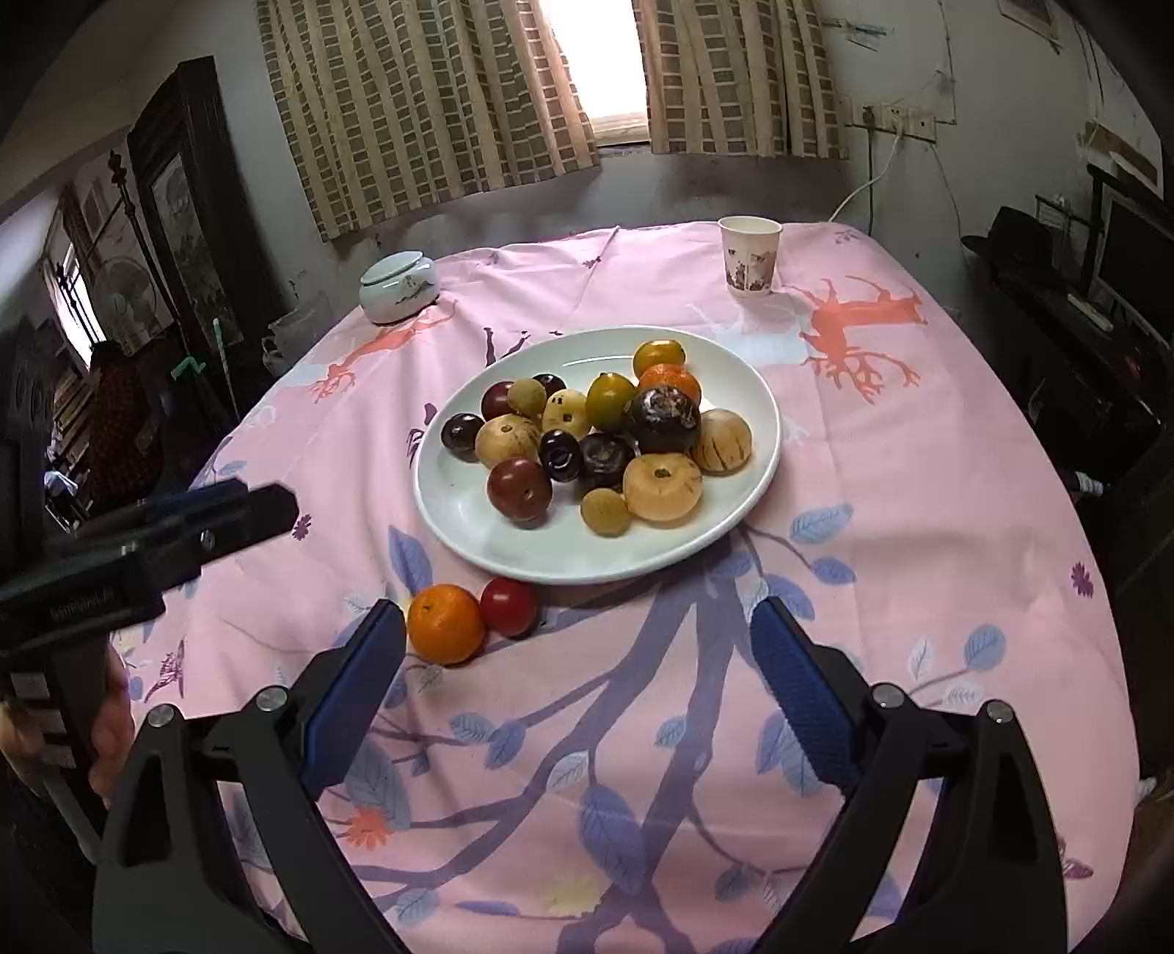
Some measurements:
If someone named the wrong side of the paper cup for the small red fruit @ (x=509, y=605) from the camera's view, which side would the error say: left or right? Return JSON.

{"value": "right"}

Scanning the picture left to right like English text, which would you reach first, the small red fruit @ (x=509, y=605) or the paper cup? Return JSON.

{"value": "the small red fruit"}

Applying a synthetic depth-of-field filter focused right near the lens, which would lose less detail, the dark mangosteen or the lidded white jar? Return JSON.

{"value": "the dark mangosteen"}

Scanning the photo from the right edge inward, does the dark mangosteen show up later than the lidded white jar? Return JSON.

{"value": "no"}

